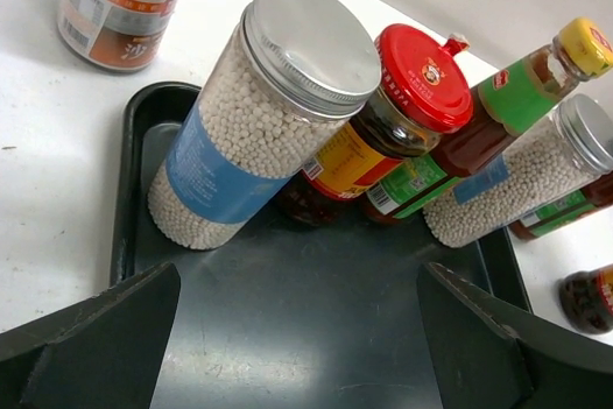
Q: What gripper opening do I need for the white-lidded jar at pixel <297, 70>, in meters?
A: The span of the white-lidded jar at pixel <297, 70> from edge to edge is 0.053 m.
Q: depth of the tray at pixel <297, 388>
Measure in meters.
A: From the viewpoint of this photo, the tray at pixel <297, 388> is 0.270 m away.
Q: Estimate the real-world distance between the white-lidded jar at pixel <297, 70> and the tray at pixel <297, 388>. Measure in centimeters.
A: The segment joining the white-lidded jar at pixel <297, 70> and the tray at pixel <297, 388> has a length of 18.9 cm.
